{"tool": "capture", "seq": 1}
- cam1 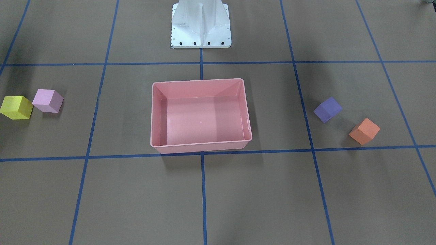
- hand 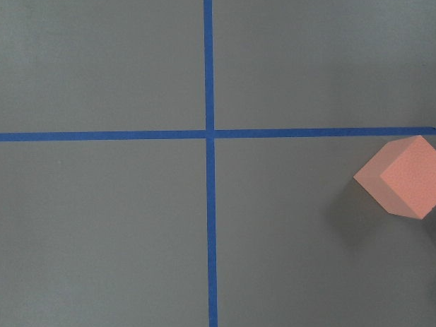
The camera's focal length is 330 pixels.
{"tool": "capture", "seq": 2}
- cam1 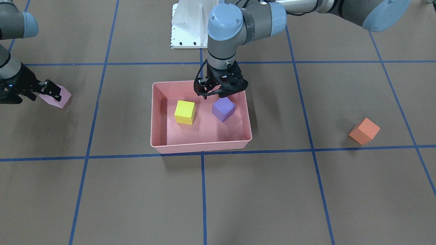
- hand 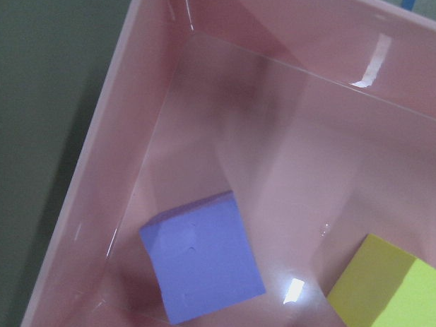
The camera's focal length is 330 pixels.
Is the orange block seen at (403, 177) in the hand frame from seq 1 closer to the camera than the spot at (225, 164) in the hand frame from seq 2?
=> No.
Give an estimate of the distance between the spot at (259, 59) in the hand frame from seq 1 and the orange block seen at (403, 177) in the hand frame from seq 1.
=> 202 mm.
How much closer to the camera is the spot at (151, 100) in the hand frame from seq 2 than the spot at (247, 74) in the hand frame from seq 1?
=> 168 mm.
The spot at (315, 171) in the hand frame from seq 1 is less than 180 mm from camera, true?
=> No.
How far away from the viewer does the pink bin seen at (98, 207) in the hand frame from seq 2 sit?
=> 191 mm.
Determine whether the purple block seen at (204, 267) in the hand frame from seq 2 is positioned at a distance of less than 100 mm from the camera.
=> No.
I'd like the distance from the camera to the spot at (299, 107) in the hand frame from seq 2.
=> 253 mm.
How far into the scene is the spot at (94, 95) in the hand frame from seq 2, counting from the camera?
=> 251 mm.
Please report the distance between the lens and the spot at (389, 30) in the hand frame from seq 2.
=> 167 mm.
